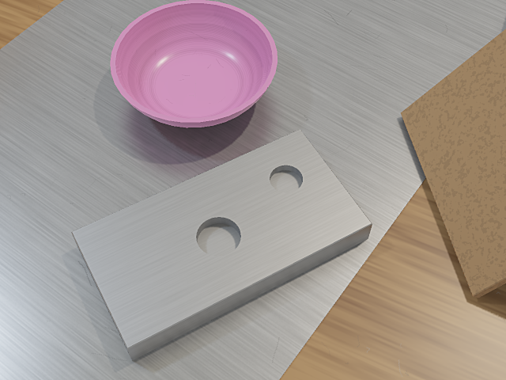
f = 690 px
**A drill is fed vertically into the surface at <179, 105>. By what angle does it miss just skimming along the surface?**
About 90°.

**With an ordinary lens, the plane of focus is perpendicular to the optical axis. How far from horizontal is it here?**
About 33°.

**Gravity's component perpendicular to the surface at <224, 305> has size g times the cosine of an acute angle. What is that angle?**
About 90°.

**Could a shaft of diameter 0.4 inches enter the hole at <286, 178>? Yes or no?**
Yes.

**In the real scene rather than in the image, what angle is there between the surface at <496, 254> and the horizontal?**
About 51°.

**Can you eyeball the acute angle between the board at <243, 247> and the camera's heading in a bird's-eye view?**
About 60°.

